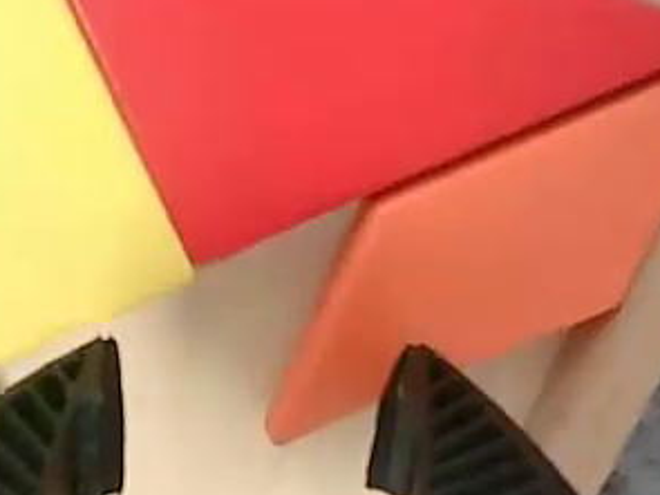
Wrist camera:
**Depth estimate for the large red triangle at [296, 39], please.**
11.8 cm.

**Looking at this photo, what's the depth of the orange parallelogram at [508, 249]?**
13.0 cm.

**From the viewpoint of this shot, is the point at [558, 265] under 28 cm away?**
Yep.

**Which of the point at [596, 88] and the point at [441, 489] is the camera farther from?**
The point at [596, 88].

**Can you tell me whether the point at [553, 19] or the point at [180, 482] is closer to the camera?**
The point at [553, 19].

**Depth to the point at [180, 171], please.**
12.1 cm.

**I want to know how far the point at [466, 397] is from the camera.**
11.6 cm.

